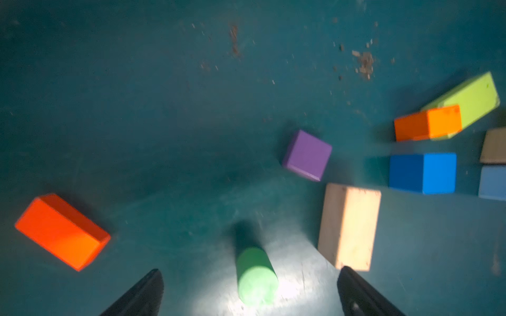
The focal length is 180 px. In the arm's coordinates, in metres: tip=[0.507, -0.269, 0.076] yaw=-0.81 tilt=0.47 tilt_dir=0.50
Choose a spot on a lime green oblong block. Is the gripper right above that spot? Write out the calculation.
Lime green oblong block: pixel (257, 279)
Where the gripper would land: (241, 234)
Gap right in the image ~ 0.009 m
Gap up in the image ~ -0.020 m
Image right, in the arm's axes = (cos(yaw), sin(yaw)) = (cos(-0.81), sin(-0.81)) = (0.689, -0.724)
Image up, in the arm's axes = (-sin(yaw), cos(yaw)) = (0.724, 0.689)
Move = gap right * image right + gap up * image up = 0.009 * (0.689, -0.724) + (-0.020) * (0.724, 0.689) = (-0.008, -0.020) m
New position = tip + move = (0.507, -0.269) + (-0.008, -0.020) = (0.499, -0.289) m
Distance to move = sqrt((-0.008)**2 + (-0.020)**2) = 0.022 m
Lined up (within 0.02 m)? 0.022 >= 0.02, so no
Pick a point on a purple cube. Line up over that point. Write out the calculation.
Purple cube: pixel (308, 154)
Where the gripper would land: (241, 234)
Gap right in the image ~ 0.051 m
Gap up in the image ~ 0.062 m
Image right, in the arm's axes = (cos(yaw), sin(yaw)) = (cos(-0.81), sin(-0.81)) = (0.689, -0.724)
Image up, in the arm's axes = (-sin(yaw), cos(yaw)) = (0.724, 0.689)
Move = gap right * image right + gap up * image up = 0.051 * (0.689, -0.724) + 0.062 * (0.724, 0.689) = (0.080, 0.006) m
New position = tip + move = (0.507, -0.269) + (0.080, 0.006) = (0.587, -0.263) m
Distance to move = sqrt(0.080**2 + 0.006**2) = 0.080 m
Lined up already (within 0.02 m)? 0.080 >= 0.02, so no
